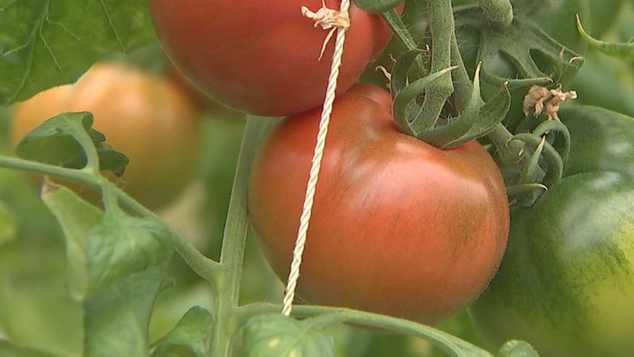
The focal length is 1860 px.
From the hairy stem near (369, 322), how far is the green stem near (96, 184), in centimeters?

7.7 centimeters

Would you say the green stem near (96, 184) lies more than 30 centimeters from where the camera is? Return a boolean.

True

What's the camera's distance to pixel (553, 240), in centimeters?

52.4 centimeters

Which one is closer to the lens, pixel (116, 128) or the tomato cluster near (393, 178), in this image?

The tomato cluster near (393, 178)

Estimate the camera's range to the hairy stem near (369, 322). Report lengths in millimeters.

467 millimeters

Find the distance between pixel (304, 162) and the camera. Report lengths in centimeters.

48.7 centimeters

